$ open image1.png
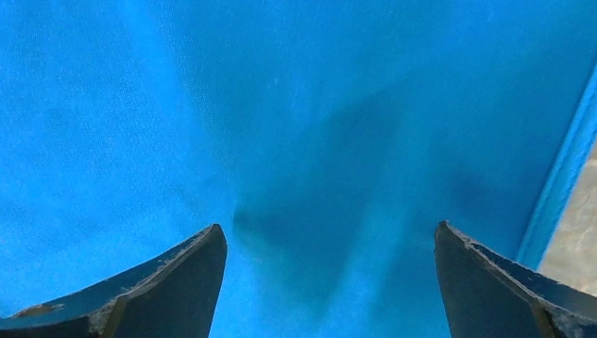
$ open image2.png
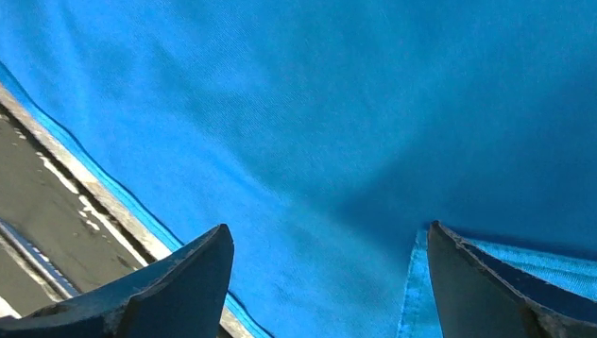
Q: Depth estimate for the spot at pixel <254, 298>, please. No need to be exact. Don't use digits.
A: two hundred three millimetres
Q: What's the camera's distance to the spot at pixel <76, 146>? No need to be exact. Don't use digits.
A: two hundred twenty-two millimetres
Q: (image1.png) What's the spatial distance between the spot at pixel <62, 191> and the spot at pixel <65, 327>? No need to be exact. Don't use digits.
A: one hundred thirty-six millimetres
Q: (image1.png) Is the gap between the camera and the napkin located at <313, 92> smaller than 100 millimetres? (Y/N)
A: N
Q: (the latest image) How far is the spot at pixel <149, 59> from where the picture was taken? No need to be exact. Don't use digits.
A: one hundred ninety millimetres
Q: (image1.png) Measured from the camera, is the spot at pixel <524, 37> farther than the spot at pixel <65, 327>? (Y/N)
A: Y
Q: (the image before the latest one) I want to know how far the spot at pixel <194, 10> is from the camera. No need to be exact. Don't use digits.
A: one hundred fifty-eight millimetres
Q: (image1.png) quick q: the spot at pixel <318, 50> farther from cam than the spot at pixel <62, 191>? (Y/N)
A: N
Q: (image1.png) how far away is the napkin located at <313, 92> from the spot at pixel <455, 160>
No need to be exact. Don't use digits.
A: fifty-nine millimetres
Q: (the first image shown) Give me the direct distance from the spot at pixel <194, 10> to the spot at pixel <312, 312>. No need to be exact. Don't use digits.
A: one hundred twenty-seven millimetres
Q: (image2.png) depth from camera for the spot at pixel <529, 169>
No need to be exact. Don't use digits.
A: one hundred thirty-nine millimetres
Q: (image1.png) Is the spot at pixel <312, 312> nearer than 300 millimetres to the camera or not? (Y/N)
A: Y
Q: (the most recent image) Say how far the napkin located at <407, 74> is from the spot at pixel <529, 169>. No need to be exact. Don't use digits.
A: fifty-six millimetres
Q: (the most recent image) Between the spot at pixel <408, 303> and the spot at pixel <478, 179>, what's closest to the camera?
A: the spot at pixel <478, 179>
